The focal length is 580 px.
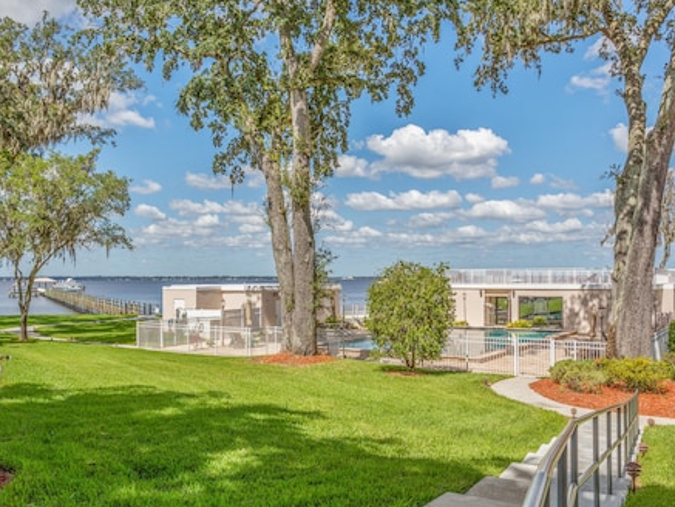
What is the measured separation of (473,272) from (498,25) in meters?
19.2

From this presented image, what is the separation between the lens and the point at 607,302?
93.3 ft

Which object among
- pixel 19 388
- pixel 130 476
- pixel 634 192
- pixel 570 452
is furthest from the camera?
pixel 634 192

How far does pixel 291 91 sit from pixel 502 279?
63.5 ft

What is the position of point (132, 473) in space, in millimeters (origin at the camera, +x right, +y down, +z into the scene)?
(-1825, 1955, 4973)

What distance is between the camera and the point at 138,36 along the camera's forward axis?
1735 centimetres

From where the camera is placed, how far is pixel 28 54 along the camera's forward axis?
28.4m

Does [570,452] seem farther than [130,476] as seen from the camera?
No

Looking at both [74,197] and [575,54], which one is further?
[74,197]

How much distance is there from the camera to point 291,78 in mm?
16712

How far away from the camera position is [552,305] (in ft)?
126

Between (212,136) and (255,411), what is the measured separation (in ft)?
42.7

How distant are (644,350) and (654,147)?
4.73 metres

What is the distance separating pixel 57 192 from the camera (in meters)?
20.2

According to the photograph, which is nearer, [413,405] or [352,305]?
[413,405]

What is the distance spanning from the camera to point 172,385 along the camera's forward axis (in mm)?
10795

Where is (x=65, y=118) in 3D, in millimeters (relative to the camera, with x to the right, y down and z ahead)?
(-13932, -6910, 29010)

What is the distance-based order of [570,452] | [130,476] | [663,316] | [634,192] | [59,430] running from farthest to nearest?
1. [663,316]
2. [634,192]
3. [59,430]
4. [130,476]
5. [570,452]

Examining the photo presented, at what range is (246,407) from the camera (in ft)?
28.7

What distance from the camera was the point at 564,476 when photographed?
9.55 ft

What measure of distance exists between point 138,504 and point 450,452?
11.8 ft

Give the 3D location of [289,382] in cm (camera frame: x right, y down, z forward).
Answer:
(-106, 284, 1256)

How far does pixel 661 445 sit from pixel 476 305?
81.9ft
